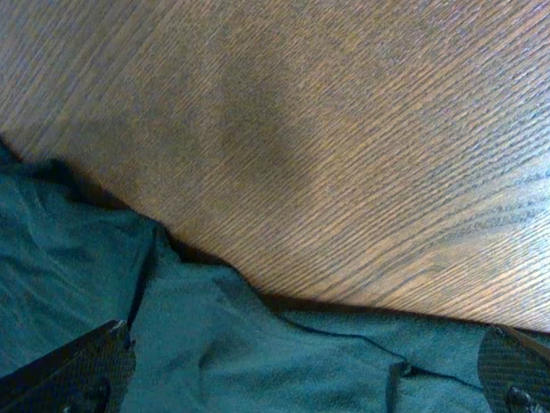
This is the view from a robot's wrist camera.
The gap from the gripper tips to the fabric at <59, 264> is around 7.9 inches.
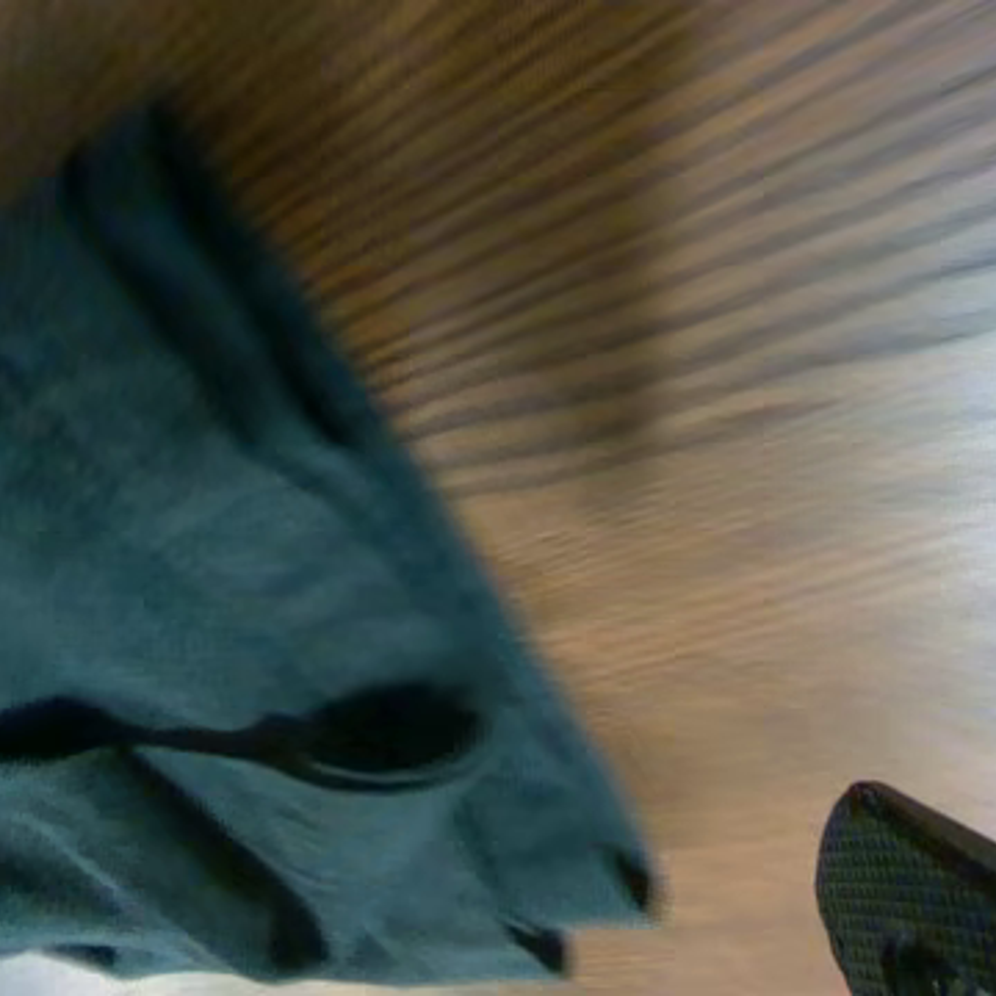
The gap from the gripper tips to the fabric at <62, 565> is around 3.6 inches.
